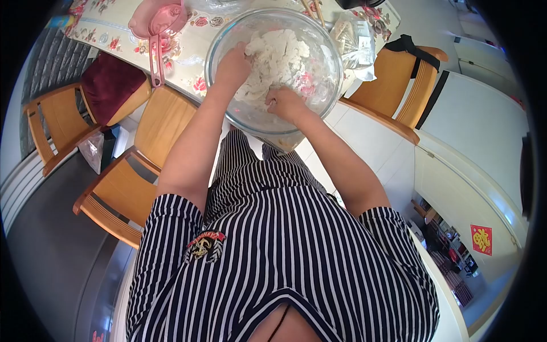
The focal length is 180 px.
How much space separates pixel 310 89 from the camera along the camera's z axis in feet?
1.410

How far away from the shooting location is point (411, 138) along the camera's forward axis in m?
0.376

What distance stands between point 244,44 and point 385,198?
0.417m

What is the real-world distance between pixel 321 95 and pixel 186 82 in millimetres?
360

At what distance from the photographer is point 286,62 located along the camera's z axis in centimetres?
35.7

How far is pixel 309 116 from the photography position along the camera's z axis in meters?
0.334

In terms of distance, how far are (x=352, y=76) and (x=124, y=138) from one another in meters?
1.339

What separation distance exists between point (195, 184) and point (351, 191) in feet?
0.834

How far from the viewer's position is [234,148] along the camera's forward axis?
68.5 cm

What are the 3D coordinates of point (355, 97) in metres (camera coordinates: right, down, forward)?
(0.383, -0.341, 0.627)

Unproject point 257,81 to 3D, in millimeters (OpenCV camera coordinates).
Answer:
(-22, -226, 373)

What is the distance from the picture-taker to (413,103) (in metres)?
0.371

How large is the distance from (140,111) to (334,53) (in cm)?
125.4

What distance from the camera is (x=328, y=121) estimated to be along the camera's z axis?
1.250 m

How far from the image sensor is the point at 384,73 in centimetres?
52.5

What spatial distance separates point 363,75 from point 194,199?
1.892 feet

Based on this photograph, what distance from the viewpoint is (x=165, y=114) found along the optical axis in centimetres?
68.5

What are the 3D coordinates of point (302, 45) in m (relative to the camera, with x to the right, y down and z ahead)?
(0.090, -0.327, 0.339)
